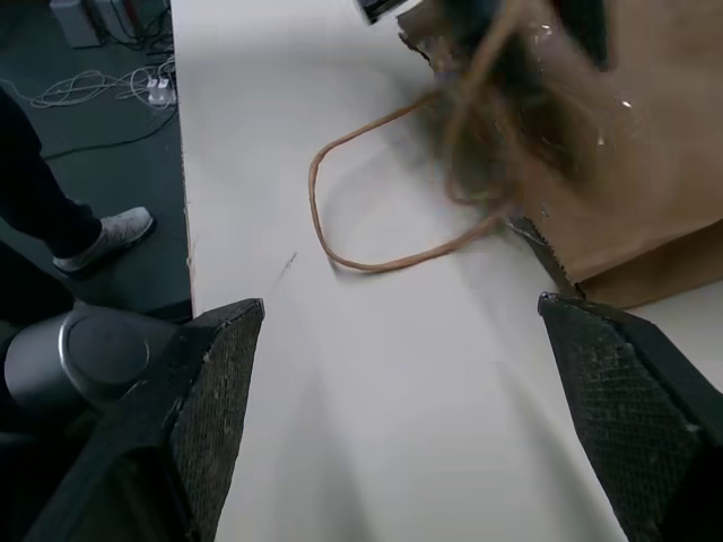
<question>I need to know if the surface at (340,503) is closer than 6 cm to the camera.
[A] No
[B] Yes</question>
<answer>[A] No</answer>
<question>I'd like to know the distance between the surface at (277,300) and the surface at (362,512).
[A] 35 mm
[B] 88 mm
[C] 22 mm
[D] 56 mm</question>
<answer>[B] 88 mm</answer>
